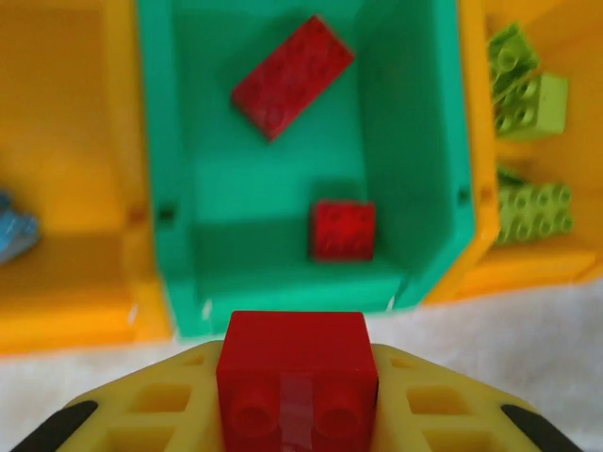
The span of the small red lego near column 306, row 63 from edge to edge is 3 cm.
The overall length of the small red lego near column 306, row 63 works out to 6 cm.
